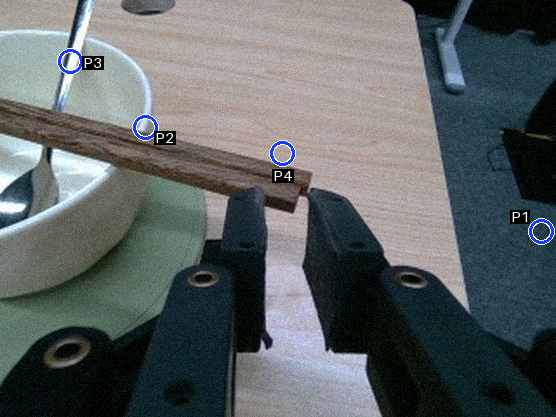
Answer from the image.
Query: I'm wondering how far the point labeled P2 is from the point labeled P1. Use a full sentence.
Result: The estimated distance from the point labeled P2 to the point labeled P1 is 120.0 cm.
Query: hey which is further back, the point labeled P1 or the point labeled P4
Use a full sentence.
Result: Given the point labeled P1 and the point labeled P4, the farther one from the lens is the point labeled P1.
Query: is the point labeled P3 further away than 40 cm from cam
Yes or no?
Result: No
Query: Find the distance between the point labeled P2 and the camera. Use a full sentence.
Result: The point labeled P2 has a depth from the camera of 11.3 cm.
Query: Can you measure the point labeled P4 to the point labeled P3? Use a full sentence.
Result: The real-world distance between the point labeled P4 and the point labeled P3 is approximately 12.1 cm.
